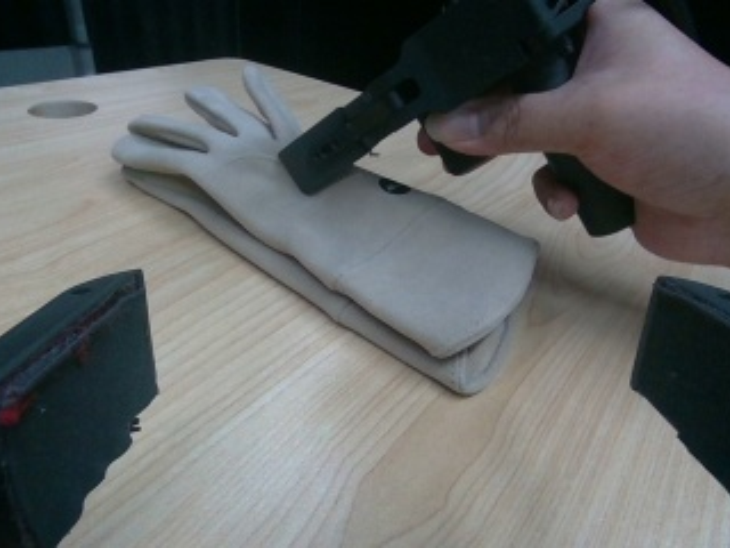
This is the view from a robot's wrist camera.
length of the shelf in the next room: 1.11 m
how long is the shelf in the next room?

the shelf in the next room is 1.11 m long.

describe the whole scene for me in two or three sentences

a pair of pale beige gloves with long cuffs lies stacked on a light wood-grain table. a hand reaches in from the right holding a black device over them. two dark gripper fingers poke in at the left and right edges, and the background is mostly dark.

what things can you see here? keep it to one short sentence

a pair of gloves, a wooden-looking table, a person's hand and a black handheld device.

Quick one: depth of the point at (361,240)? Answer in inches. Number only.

8.3

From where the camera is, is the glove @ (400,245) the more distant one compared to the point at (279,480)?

Yes

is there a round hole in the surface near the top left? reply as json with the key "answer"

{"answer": "yes"}

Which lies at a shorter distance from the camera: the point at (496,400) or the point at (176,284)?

point at (496,400)

